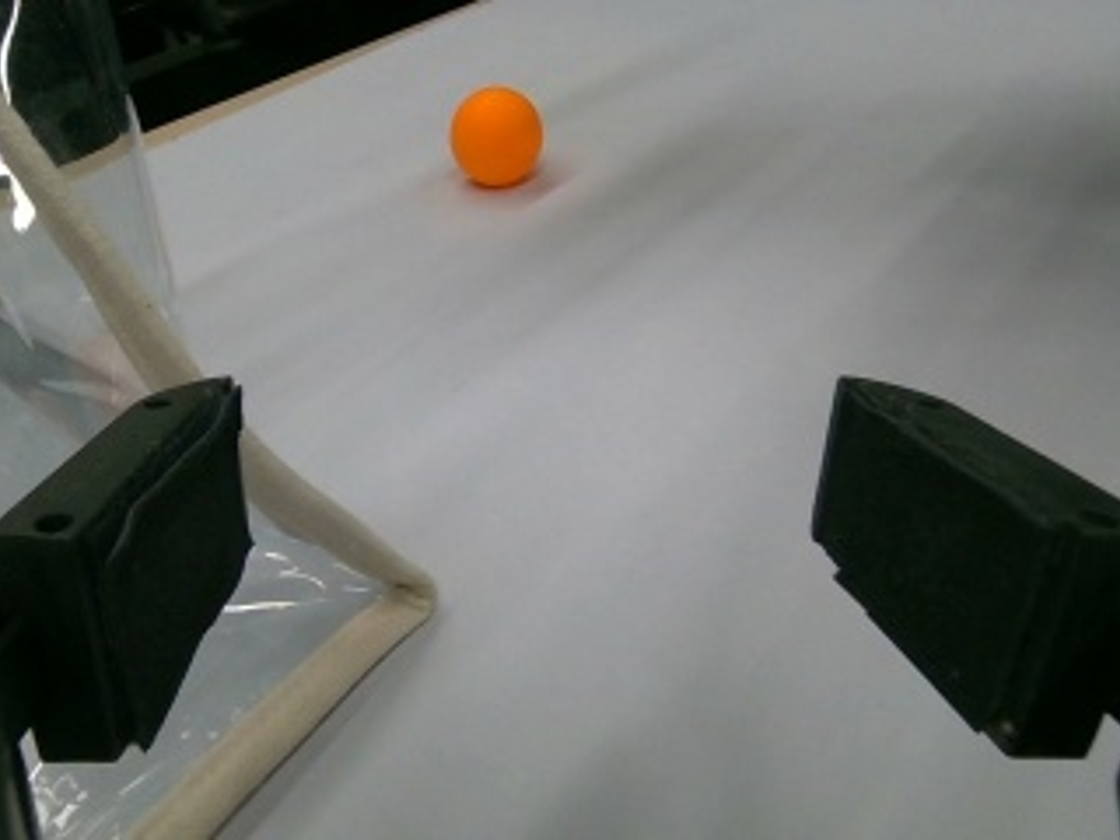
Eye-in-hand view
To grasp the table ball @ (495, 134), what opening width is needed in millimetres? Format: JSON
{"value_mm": 40}
